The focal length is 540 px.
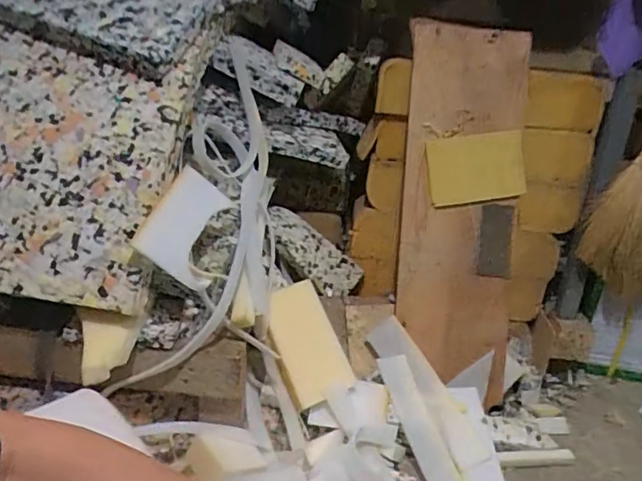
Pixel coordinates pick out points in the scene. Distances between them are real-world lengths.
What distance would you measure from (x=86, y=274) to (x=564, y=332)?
103.6 cm

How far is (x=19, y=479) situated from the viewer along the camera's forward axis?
33.6 centimetres

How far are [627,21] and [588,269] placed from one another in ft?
1.804

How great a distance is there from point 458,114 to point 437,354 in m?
0.556

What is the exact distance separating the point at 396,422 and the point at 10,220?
79.4cm

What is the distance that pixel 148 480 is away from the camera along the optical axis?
1.254ft

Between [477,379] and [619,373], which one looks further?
[619,373]

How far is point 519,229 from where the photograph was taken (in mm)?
1388

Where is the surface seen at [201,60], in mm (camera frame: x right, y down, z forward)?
(-226, -340, 1014)

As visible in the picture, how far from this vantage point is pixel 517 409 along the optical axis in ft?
3.913

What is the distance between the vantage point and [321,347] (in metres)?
1.082

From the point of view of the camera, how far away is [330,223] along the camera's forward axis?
1.357 m

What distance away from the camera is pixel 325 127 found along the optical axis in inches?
50.78

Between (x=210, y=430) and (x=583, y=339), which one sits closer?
(x=210, y=430)

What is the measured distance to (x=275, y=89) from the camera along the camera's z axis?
1.108m

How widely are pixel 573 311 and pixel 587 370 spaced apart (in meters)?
0.173

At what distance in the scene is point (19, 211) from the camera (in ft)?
2.988

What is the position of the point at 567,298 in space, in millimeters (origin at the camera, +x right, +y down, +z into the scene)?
(615, 145, 1337)

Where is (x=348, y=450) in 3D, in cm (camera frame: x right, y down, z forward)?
(5.1, 39.4, 100.8)

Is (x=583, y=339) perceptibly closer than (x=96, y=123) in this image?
No

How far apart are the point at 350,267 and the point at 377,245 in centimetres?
9.2

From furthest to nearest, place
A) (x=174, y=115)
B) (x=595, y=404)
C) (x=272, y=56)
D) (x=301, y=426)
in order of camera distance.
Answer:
(x=595, y=404), (x=272, y=56), (x=301, y=426), (x=174, y=115)

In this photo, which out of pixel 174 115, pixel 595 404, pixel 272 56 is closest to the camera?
pixel 174 115
